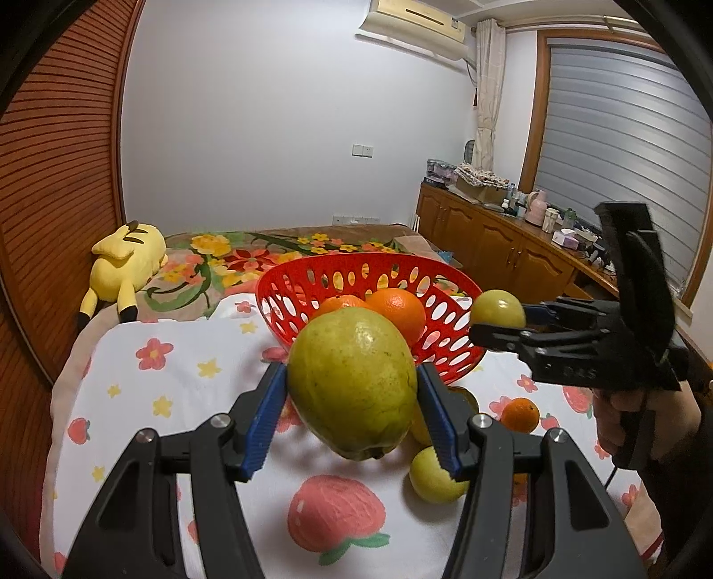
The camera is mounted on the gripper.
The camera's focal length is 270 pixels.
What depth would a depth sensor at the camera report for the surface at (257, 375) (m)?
0.283
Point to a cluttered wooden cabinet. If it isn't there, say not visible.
(490, 240)
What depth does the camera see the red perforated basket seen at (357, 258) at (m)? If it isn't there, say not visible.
0.377
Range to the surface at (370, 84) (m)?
1.636
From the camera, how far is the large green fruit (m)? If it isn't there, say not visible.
0.094
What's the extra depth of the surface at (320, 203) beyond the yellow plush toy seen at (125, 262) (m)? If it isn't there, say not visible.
1.454
